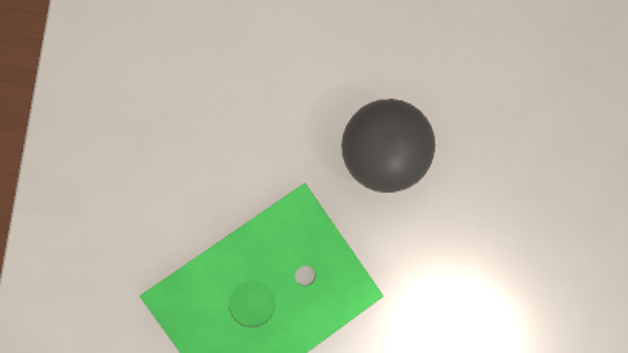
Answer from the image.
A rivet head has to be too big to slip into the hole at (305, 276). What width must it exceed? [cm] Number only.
1.5
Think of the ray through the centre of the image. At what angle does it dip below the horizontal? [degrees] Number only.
82
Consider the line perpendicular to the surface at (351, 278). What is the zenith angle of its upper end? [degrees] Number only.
0
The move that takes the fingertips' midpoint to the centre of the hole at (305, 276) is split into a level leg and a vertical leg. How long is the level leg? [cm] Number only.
3.1
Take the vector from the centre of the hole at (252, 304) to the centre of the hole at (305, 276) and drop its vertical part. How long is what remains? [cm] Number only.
4.4
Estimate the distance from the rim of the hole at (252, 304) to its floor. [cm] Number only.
0.5
